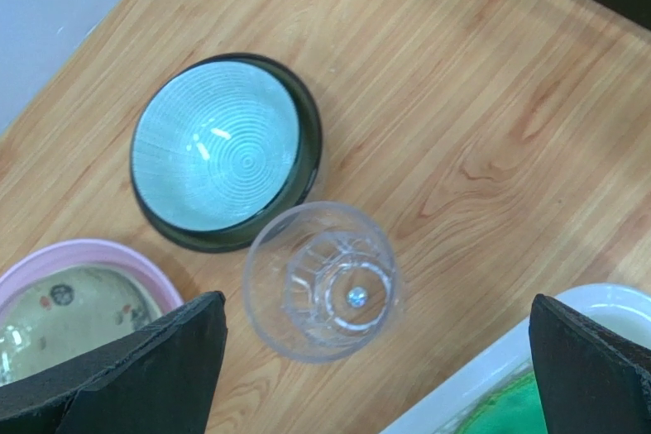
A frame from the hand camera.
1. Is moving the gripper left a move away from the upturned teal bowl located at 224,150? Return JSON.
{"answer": false}
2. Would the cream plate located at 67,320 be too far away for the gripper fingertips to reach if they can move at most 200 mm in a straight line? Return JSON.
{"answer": true}
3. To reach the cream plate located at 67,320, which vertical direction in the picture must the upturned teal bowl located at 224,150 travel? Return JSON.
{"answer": "down"}
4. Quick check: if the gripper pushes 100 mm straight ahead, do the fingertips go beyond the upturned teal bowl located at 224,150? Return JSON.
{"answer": false}
